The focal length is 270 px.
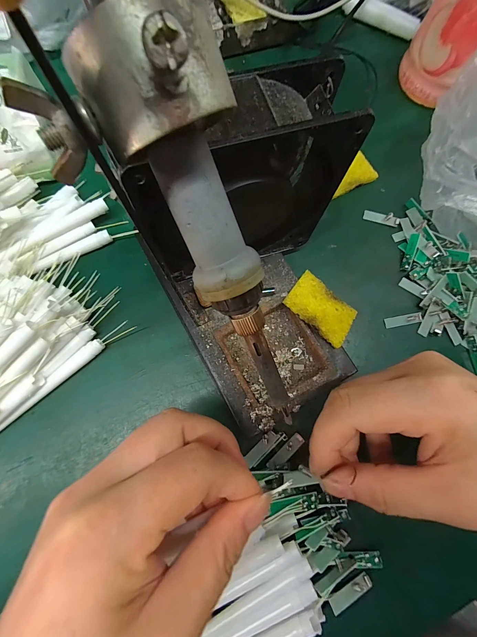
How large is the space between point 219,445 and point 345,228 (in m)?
0.220

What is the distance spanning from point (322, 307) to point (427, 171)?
142 millimetres

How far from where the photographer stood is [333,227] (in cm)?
25.5

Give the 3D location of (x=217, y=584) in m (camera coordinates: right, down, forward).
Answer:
(-0.008, 0.098, 0.101)

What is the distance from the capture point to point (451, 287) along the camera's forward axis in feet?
0.761

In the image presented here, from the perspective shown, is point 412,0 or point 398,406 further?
point 412,0

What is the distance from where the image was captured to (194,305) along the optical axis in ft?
0.721

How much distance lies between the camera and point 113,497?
0.093m

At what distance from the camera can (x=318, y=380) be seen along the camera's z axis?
0.688 ft

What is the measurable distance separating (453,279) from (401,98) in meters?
0.217

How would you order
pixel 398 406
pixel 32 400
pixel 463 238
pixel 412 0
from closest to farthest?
pixel 398 406 < pixel 32 400 < pixel 463 238 < pixel 412 0

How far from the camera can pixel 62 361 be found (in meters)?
0.209

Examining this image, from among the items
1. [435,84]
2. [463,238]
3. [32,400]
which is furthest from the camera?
[435,84]

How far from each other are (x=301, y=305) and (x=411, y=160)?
0.622 feet

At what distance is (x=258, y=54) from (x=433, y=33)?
6.57 inches

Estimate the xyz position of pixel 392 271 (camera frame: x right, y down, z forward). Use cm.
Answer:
(14.0, -4.2, 24.9)

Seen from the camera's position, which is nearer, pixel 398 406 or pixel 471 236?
pixel 398 406

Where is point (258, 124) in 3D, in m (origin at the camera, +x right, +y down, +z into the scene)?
(0.009, -0.083, 0.119)

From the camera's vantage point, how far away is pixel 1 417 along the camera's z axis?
193 mm

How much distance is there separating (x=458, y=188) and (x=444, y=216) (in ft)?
0.124

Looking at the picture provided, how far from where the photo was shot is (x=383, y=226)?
0.258 metres

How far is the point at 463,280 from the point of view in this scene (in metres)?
0.231
